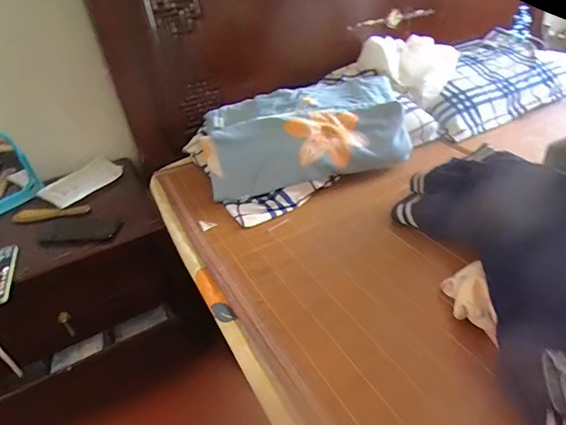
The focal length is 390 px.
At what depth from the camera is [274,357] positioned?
57.2 centimetres

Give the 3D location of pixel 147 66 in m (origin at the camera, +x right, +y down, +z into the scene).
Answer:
(-0.349, -0.377, 1.019)

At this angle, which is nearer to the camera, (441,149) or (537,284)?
(537,284)

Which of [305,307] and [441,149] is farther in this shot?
[441,149]

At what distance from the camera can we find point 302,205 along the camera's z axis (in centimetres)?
87.3

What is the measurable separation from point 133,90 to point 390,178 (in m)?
0.701

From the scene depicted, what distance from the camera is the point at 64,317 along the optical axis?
83.9cm

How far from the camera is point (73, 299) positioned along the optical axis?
818 millimetres

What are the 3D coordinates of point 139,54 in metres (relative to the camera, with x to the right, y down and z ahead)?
(-0.359, -0.396, 0.988)

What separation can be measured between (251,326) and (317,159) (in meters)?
0.411

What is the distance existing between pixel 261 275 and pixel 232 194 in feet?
0.836

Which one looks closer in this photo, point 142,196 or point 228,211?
point 228,211

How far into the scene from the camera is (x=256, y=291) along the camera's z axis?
2.245ft

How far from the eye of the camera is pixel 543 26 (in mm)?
1673

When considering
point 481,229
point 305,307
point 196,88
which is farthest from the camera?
point 196,88

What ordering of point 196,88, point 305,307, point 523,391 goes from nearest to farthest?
1. point 523,391
2. point 305,307
3. point 196,88

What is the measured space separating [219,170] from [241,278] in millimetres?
294

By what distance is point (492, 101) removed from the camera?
3.594 feet

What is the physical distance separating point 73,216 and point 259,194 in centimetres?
44.7

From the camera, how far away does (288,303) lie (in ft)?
2.129

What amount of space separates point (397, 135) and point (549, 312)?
47.7 centimetres

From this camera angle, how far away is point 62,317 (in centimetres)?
83.3

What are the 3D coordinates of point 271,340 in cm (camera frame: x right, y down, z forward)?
(-1.7, 19.6, 59.5)
